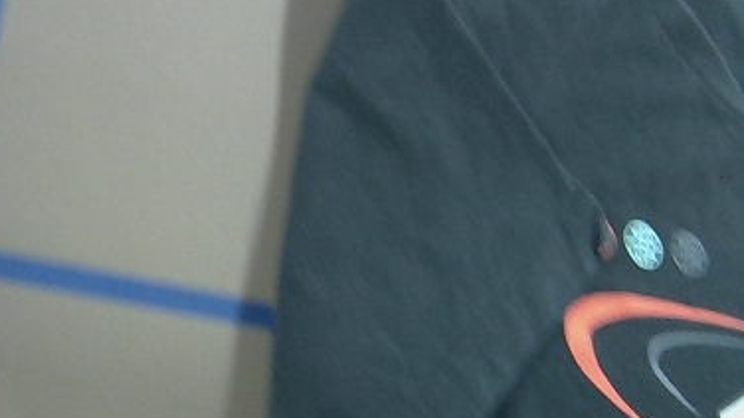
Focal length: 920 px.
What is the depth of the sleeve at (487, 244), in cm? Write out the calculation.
Physical size ≈ 13.1 cm
Opposite edges: (290, 214), (599, 262)
Size in the image = √((599 - 290)² + (262 - 214)²) = 313 px
Distance = focal length × physical size / size in the image = 920 × 13.1 / 313 = 38.5 cm
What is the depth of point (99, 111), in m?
0.344
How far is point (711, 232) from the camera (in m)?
0.404
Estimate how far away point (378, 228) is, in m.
0.353
